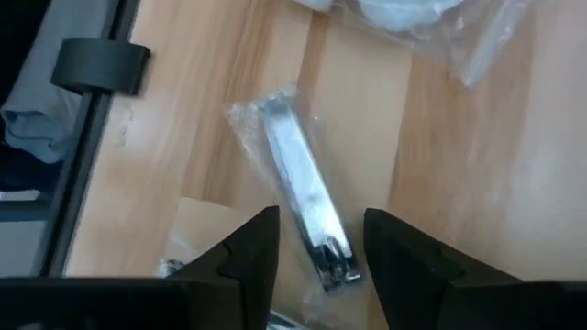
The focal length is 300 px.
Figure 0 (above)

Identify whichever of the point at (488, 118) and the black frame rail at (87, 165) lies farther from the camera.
the black frame rail at (87, 165)
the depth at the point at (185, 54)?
0.143 meters
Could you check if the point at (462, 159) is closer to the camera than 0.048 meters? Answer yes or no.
no
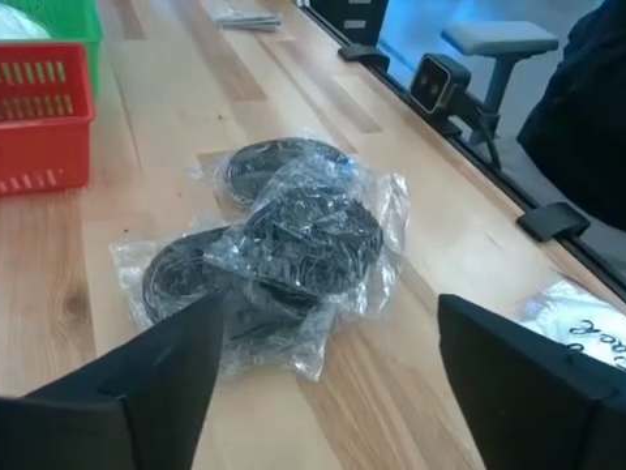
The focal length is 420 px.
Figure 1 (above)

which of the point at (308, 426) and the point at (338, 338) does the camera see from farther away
the point at (338, 338)
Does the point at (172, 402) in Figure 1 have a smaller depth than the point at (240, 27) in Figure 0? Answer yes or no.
yes
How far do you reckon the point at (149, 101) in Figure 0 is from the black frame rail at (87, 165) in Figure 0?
0.046 meters
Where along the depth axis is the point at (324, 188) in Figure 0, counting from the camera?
0.113 meters
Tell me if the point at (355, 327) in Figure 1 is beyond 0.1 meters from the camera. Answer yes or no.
yes
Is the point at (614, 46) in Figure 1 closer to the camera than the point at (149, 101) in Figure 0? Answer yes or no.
no
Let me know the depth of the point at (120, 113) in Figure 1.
0.353 meters
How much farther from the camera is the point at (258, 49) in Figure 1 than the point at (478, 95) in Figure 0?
0.385 meters
